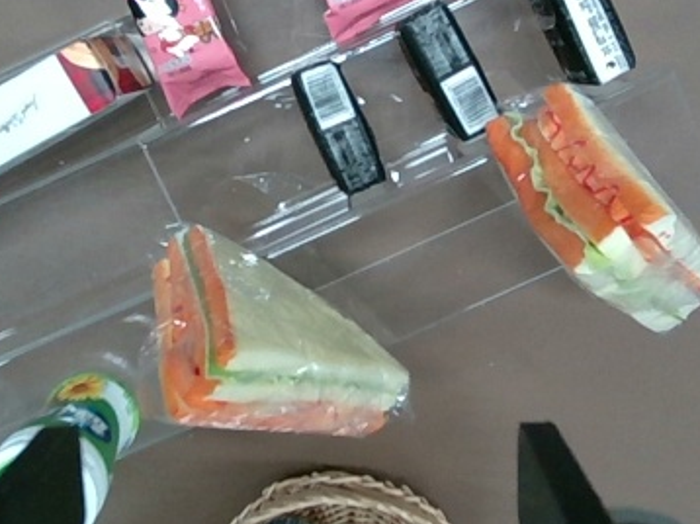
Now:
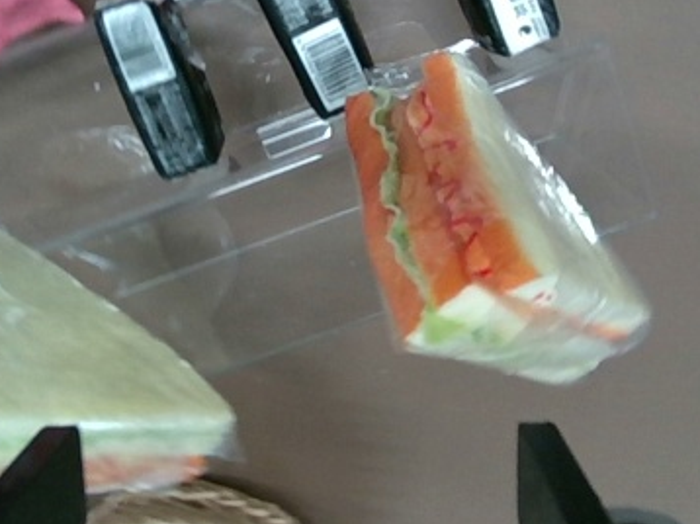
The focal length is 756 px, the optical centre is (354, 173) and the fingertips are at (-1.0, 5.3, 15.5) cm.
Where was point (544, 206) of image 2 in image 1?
[652, 180]
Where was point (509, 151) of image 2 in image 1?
[621, 146]
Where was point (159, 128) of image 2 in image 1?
[343, 155]
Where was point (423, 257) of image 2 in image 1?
[577, 216]
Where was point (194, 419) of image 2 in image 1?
[388, 373]
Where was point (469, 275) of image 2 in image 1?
[615, 221]
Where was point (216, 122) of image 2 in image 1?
[378, 151]
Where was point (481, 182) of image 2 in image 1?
[612, 162]
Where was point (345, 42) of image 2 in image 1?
[478, 82]
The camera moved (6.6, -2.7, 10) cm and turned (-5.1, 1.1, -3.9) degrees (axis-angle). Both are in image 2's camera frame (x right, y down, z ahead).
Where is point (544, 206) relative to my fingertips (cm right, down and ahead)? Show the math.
Match in image 1: (652, 180)
Lens distortion: small
With the camera's turn undone = (652, 180) rotated by (5.1, -1.1, 3.9) degrees = (637, 133)
Shift in x = 637 - 544 = 93 px
Pixels from centre = 637 - 354 = 283 px
Depth = (focal length × move right - pixels from centre × move ahead) / shift = (756 × 6.6 - 283 × 10) / 93 = (4989.6 - 2830) / 93 = 2159.6 / 93 = 23.2 cm
Right of the camera = (x - centre x) × depth / focal length = (544 - 354) × 23.2 / 756 = 5.8 cm
Down from the camera = (y - centre y) × depth / focal length = (206 - 173) × 23.2 / 756 = 1.0 cm
From the fingertips = (right, down, depth) - fingertips = (5.8, 1.0, 23.2) - (-1.0, 5.3, 15.5) = (6.8, -4.3, 7.7) cm
Would the fingertips close on that exact spot? no
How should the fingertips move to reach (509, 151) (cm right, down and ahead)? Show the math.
Match in image 1: (621, 146)
Lens distortion: small
With the camera's turn undone = (621, 146) rotated by (5.1, -1.1, 3.9) degrees = (610, 96)
Shift in x = 610 - 509 = 101 px
Pixels from centre = 610 - 354 = 256 px
Depth = (focal length × move right - pixels from centre × move ahead) / shift = (756 × 6.6 - 256 × 10) / 101 = (4989.6 - 2560) / 101 = 2429.6 / 101 = 24.1 cm
Right of the camera = (x - centre x) × depth / focal length = (509 - 354) × 24.1 / 756 = 4.9 cm
Down from the camera = (y - centre y) × depth / focal length = (151 - 173) × 24.1 / 756 = -0.7 cm
From the fingertips = (right, down, depth) - fingertips = (4.9, -0.7, 24.1) - (-1.0, 5.3, 15.5) = (5.9, -6.0, 8.6) cm
Would the fingertips close on that exact spot? no
